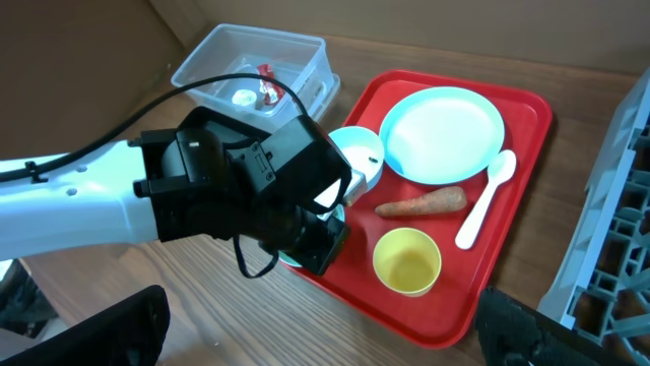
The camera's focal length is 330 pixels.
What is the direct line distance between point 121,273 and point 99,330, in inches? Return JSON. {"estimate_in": 26.1}
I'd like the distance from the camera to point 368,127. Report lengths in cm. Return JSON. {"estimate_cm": 59.0}
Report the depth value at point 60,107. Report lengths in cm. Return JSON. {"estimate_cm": 74.7}
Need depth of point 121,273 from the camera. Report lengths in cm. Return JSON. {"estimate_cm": 62.1}
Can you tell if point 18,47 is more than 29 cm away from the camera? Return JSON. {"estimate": true}
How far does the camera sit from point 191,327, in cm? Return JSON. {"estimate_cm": 52.0}
